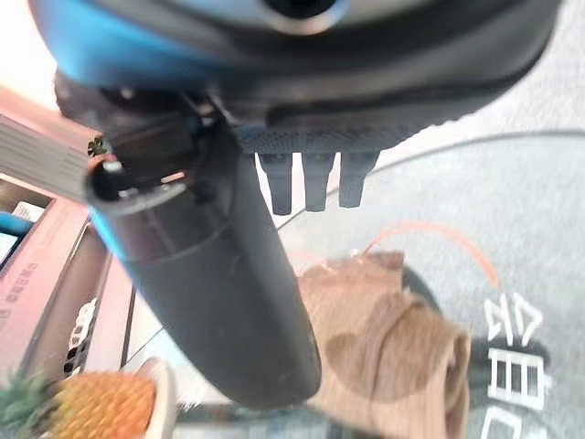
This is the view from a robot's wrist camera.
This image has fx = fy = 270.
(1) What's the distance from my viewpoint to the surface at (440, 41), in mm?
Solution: Estimated at 44mm.
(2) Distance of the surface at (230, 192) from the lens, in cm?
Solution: Estimated at 6cm.
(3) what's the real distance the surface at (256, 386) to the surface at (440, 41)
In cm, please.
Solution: Roughly 9cm.
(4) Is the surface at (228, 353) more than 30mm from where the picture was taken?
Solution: yes
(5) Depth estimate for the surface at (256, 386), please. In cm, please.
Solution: Roughly 8cm.
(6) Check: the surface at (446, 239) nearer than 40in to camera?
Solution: yes
